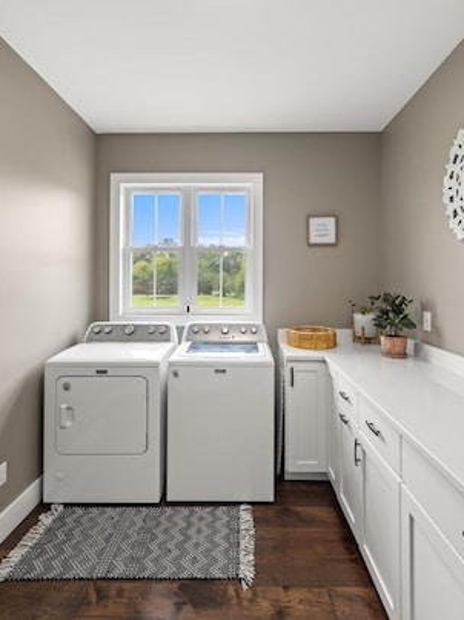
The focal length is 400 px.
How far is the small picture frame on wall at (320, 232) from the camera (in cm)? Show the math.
Edges: (306, 230), (338, 230)
Actual span ≈ 24.7 cm
Span in the image = 338 - 306 = 32 px
Depth = focal length · actual span / span in the image = 400 · 24.7 / 32 = 308.8 cm
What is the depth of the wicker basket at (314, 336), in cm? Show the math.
Edges: (285, 338), (336, 338)
Actual span ≈ 35.1 cm
Span in the image = 336 - 285 = 51 px
Depth = focal length · actual span / span in the image = 400 · 35.1 / 51 = 275.3 cm
